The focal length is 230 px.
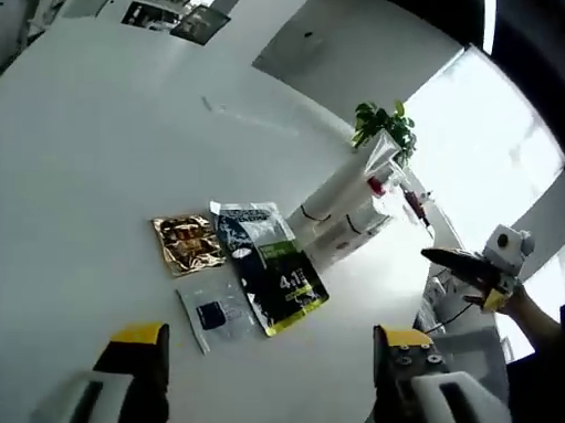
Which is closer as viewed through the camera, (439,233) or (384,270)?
(384,270)

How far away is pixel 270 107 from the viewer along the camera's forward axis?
2.197 feet

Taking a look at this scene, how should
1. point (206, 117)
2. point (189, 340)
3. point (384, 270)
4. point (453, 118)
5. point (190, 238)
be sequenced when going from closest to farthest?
point (189, 340) < point (190, 238) < point (206, 117) < point (384, 270) < point (453, 118)

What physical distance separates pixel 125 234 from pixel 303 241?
230mm

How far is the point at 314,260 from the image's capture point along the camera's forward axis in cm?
31.9

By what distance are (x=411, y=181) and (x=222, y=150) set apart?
93.17 inches

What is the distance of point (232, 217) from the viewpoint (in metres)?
0.272

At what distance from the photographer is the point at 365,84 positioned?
2.384 m

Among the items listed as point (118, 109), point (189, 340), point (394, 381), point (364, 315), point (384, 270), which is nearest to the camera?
point (394, 381)

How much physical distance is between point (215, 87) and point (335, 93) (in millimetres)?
2560

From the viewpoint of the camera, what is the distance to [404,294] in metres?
0.472

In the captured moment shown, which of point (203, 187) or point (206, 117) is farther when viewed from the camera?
point (206, 117)

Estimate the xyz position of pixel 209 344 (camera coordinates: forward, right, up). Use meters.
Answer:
(0.165, -0.060, -0.110)

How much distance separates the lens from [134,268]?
16.3 centimetres

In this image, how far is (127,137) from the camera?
0.239 meters

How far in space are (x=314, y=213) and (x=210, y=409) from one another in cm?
26.5

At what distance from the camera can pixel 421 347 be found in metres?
0.075

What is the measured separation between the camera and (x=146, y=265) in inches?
6.77

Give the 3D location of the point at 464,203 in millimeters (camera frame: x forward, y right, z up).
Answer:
(1883, 1902, 109)

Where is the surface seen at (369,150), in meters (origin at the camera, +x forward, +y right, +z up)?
(0.255, 0.103, 0.072)

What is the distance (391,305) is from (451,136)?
2414mm

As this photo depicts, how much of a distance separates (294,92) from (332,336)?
124.4cm

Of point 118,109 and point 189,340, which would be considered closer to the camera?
point 189,340
